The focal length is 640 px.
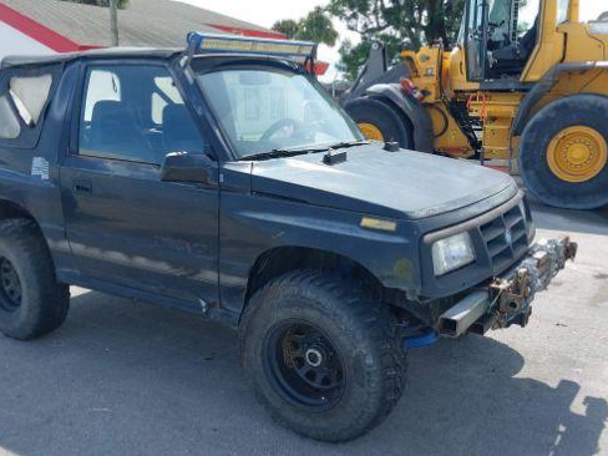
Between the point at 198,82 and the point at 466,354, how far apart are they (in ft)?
8.29

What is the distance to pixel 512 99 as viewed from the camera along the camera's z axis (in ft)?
32.0

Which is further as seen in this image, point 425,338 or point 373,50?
point 373,50

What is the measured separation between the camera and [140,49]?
3840 millimetres

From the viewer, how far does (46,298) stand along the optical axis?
14.3 ft

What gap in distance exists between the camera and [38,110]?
4.28 metres

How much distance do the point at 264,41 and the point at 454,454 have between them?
266 centimetres

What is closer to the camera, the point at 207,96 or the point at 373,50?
the point at 207,96

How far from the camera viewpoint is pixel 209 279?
141 inches

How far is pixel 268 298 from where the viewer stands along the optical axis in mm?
3319

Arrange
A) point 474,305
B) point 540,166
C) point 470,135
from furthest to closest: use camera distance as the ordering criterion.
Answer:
point 470,135 > point 540,166 > point 474,305

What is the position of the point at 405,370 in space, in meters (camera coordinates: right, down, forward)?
(0.51, 0.72, 3.20)

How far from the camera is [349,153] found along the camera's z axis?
156 inches

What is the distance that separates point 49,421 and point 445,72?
9.00 metres

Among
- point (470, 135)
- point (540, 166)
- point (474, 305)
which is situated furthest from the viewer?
point (470, 135)

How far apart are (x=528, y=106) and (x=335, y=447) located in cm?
713

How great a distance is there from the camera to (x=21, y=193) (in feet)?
14.0

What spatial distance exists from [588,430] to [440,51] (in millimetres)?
8305

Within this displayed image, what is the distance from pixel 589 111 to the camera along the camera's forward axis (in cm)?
839

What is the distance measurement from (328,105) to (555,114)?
17.0ft

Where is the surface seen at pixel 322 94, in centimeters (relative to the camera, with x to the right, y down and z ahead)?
(12, -94, 452)

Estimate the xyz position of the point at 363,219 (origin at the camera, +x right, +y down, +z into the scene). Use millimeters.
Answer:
(278, -38, 3027)
